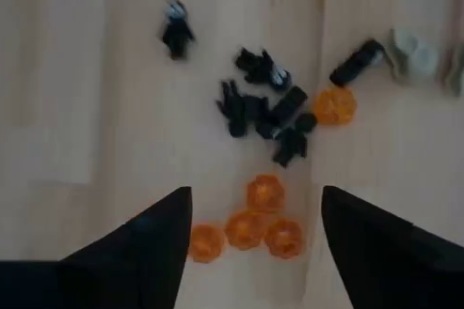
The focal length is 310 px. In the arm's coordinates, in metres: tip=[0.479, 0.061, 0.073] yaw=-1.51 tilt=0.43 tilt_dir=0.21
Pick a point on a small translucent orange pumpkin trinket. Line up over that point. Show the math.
Small translucent orange pumpkin trinket: pixel (265, 189)
Spot straight below the gripper: (249, 187)
Offset right in the image ≈ 0.010 m
Offset up in the image ≈ -0.002 m
Image right, in the arm's axes = (cos(yaw), sin(yaw)) = (cos(-1.51), sin(-1.51)) = (0.061, -0.998)
Image up, in the arm's axes = (-sin(yaw), cos(yaw)) = (0.998, 0.061)
Move = offset right × image right + offset up × image up = 0.010 × (0.061, -0.998) + (-0.002) × (0.998, 0.061) = (-0.001, -0.010) m
New position = tip + move = (0.479, 0.061) + (-0.001, -0.010) = (0.478, 0.051) m
Distance to move = √((-0.001)² + (-0.010)²) = 0.010 m
Lined up before the move (within 0.02 m)? 0.010 < 0.02, so yes
